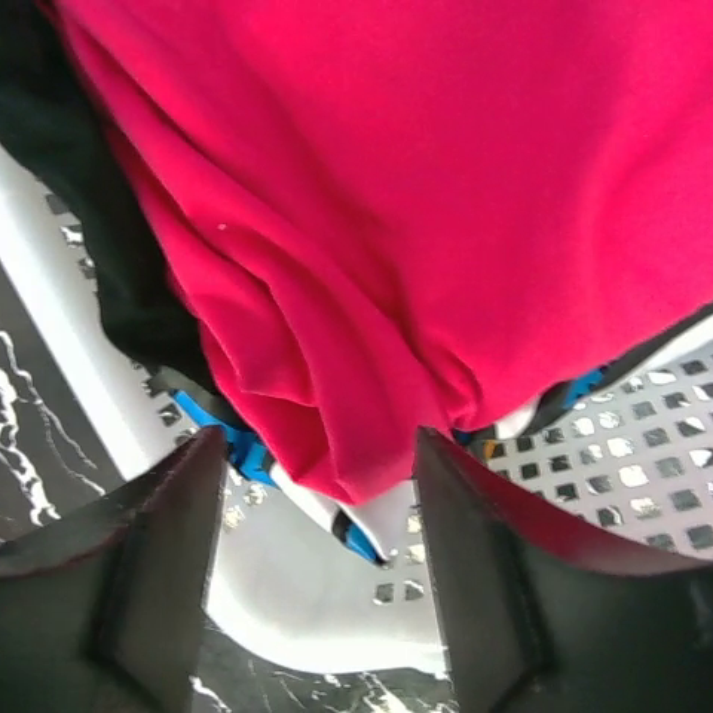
**Question:** Which side of centre would the black garment at (5, 55) appear on in a copy of this photo wrongly mirrored left-to-right twice, left or right? Return JSON.
**Answer:** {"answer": "left"}

**Question:** Should the camera swing left or right to bring the black garment at (5, 55) toward the centre of the view? Return JSON.
**Answer:** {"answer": "left"}

